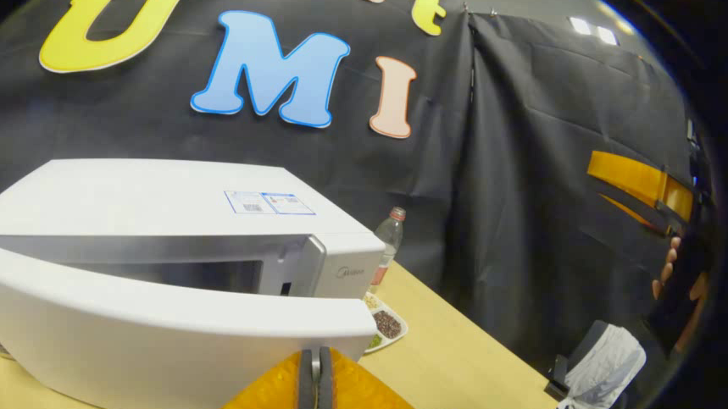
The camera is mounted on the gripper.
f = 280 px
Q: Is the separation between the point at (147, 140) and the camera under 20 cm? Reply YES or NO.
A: NO.
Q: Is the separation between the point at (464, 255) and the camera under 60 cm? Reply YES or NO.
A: NO.
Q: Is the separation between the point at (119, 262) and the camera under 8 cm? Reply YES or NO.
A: NO.
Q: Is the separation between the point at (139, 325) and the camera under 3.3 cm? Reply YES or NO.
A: NO.
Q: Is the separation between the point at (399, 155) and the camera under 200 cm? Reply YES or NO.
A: YES.
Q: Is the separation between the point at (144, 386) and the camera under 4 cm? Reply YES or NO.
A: NO.
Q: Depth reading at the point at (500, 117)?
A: Approx. 94.8 cm.
